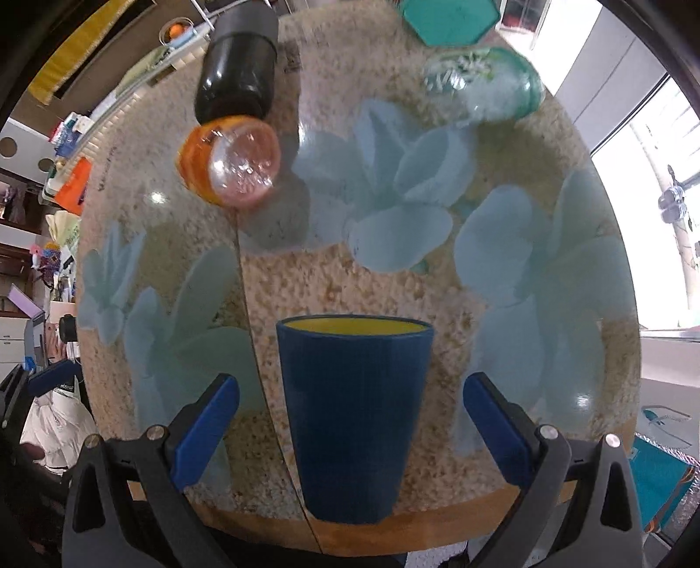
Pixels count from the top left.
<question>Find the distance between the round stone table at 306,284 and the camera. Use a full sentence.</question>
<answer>Seen from the camera, the round stone table at 306,284 lies at a depth of 178 mm.</answer>
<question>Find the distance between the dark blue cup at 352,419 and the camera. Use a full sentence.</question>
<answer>Seen from the camera, the dark blue cup at 352,419 lies at a depth of 100 mm.</answer>
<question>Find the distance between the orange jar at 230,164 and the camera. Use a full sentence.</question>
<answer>Seen from the camera, the orange jar at 230,164 lies at a depth of 137 mm.</answer>
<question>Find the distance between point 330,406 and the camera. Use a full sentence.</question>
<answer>Seen from the camera, point 330,406 lies at a depth of 100 mm.</answer>
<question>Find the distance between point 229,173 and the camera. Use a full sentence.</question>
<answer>Seen from the camera, point 229,173 lies at a depth of 140 mm.</answer>
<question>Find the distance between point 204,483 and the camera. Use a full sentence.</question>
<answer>Seen from the camera, point 204,483 lies at a depth of 183 mm.</answer>
